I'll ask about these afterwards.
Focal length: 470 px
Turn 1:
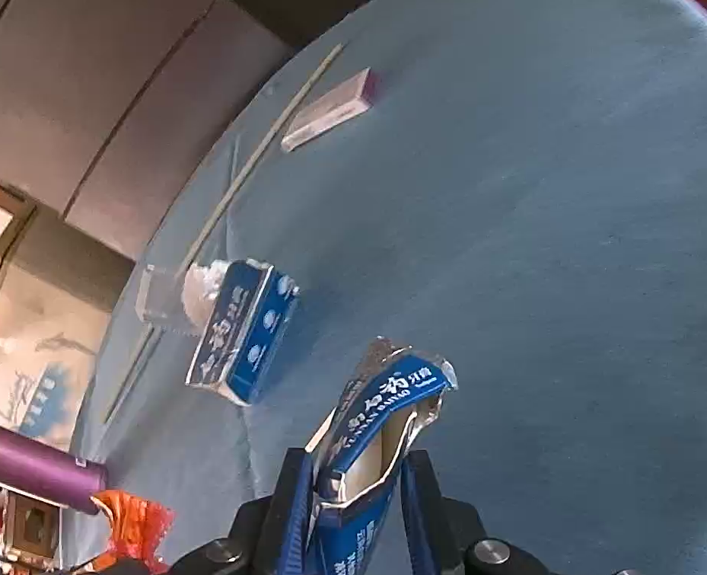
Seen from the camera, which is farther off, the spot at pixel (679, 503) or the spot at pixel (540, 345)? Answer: the spot at pixel (540, 345)
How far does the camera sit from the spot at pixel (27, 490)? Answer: about 384 mm
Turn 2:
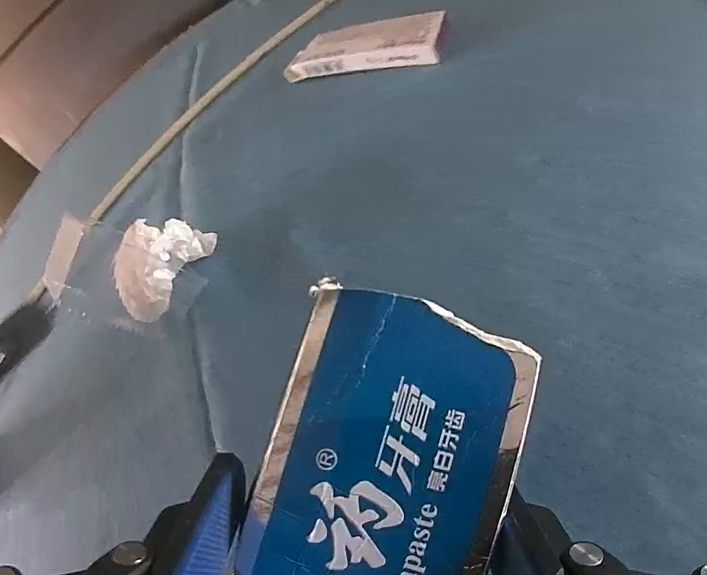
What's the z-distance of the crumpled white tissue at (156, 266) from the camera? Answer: about 220 mm
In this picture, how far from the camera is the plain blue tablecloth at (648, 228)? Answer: about 152 mm
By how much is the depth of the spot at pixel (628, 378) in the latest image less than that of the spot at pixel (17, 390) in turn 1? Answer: 1072 mm
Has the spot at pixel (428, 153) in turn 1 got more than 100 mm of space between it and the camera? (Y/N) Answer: Y
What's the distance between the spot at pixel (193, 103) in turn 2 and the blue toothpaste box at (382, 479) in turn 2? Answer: about 379 mm
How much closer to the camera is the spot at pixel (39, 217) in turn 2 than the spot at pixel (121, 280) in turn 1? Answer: 749 mm
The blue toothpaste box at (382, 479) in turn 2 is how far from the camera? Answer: about 91 mm
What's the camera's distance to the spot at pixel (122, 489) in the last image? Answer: about 192 mm
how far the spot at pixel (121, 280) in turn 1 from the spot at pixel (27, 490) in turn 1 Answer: about 881 mm
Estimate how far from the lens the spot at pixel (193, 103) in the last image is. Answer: about 375 mm
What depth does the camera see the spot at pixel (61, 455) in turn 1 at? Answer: about 420 mm
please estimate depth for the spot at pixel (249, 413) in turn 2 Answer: about 184 mm
